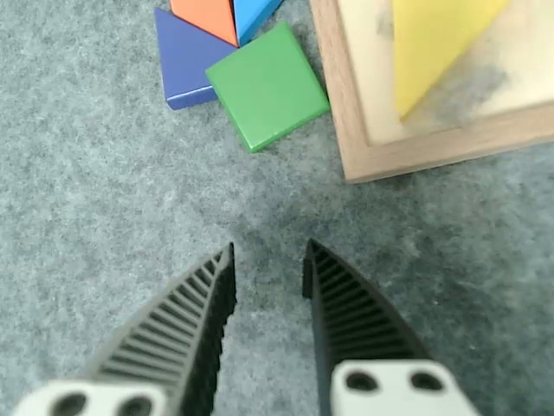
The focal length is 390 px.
From the viewpoint of this photo, the green square seen at 269,85 is 0.143m away.
Taking depth into account, the spot at 253,302 and the green square seen at 269,85 are 0.080m apart.
In this image, the depth of the spot at 84,247 is roughly 0.168m.
Taking depth into account, the spot at 393,42 and the spot at 415,308 are 0.094m apart.
distance from the spot at 84,247 to the spot at 386,133 is roughly 0.131m
The spot at 93,143 and the spot at 362,82 are 0.117m apart.
The camera is separated from the spot at 415,308 by 0.132m.
